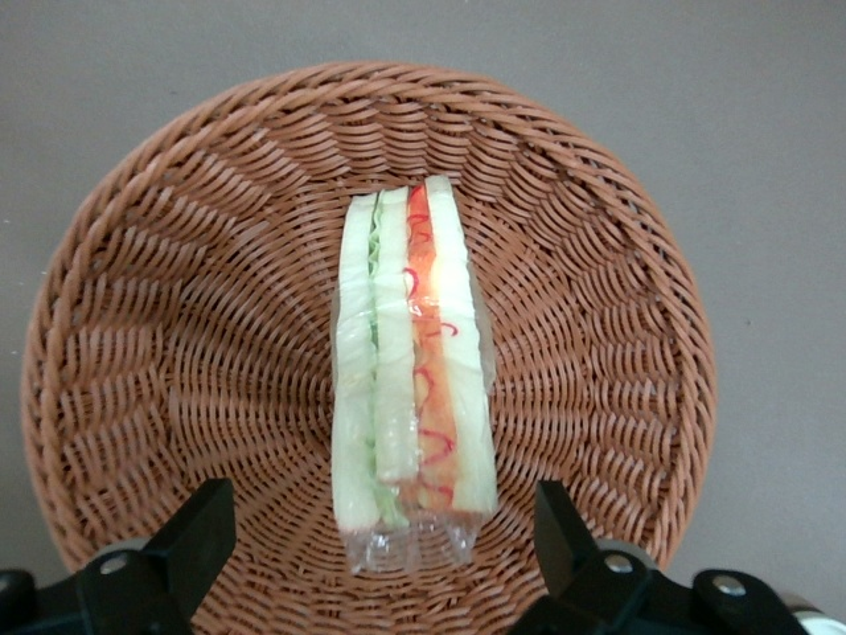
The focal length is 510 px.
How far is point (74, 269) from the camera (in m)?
0.20
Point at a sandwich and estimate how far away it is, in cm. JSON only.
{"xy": [411, 372], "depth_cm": 16.0}
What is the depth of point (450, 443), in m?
0.15
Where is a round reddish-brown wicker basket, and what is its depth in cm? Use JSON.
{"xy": [159, 332], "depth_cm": 24.7}
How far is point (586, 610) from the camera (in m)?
0.09
